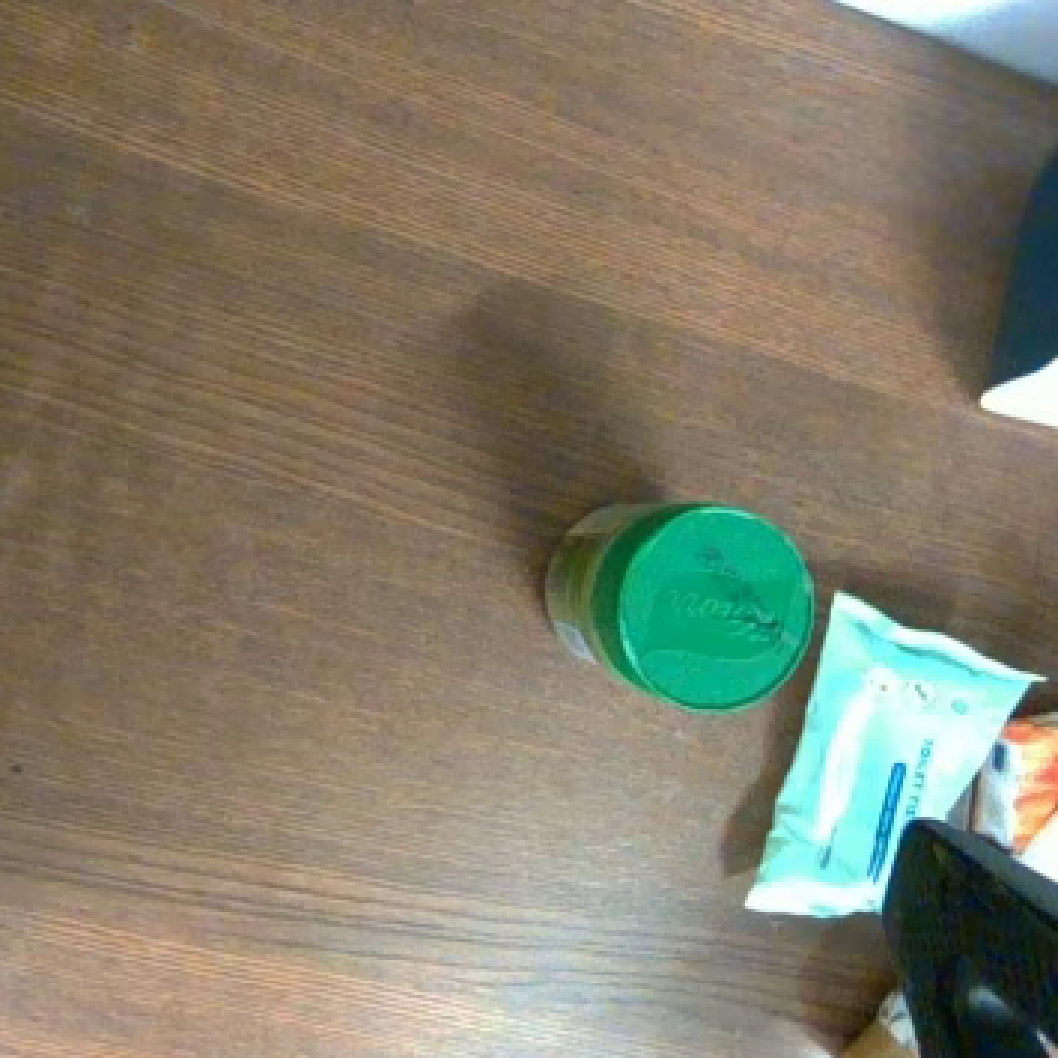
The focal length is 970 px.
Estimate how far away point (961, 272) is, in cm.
40.7
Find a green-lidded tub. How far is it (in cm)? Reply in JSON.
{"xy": [675, 576], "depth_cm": 29.7}
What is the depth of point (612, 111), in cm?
38.2
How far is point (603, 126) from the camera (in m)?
0.382
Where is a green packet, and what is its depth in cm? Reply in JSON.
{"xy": [913, 698], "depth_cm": 37.5}
